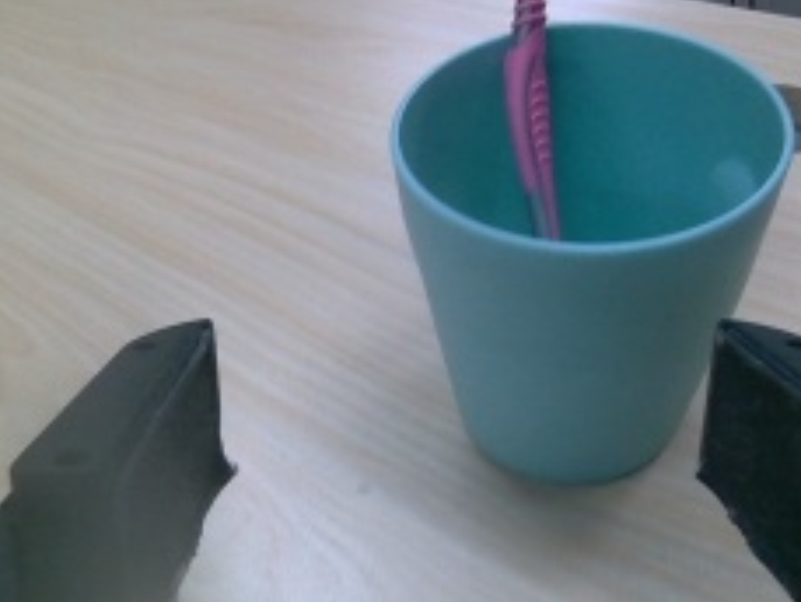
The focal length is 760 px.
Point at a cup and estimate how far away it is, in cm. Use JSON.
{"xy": [585, 299], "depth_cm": 15.1}
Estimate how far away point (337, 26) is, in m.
0.427
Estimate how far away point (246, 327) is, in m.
0.280
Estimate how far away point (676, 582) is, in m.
0.198
